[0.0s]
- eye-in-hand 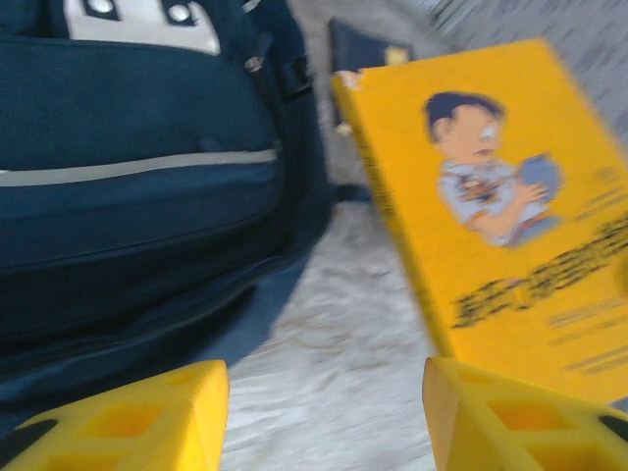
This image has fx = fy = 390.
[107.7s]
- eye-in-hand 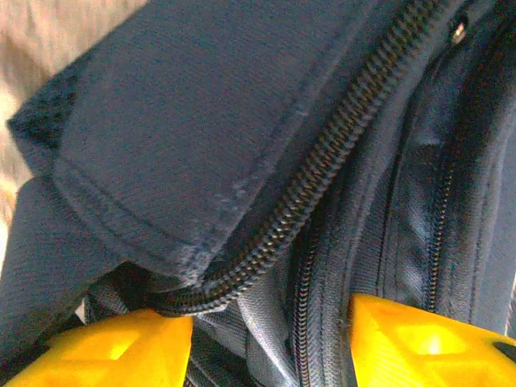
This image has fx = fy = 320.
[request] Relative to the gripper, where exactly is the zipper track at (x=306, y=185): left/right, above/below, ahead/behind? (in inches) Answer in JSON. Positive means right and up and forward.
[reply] {"right_in": 0.3, "up_in": 1.7, "forward_in": -0.2}
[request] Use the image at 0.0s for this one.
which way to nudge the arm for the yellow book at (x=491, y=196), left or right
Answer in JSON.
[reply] {"estimate": "right"}
